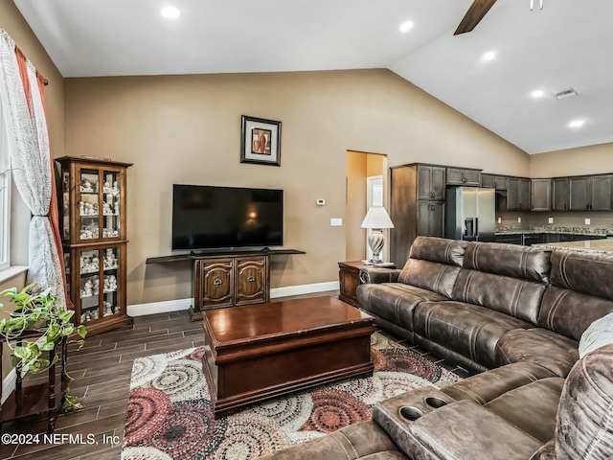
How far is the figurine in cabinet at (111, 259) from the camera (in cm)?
347.9
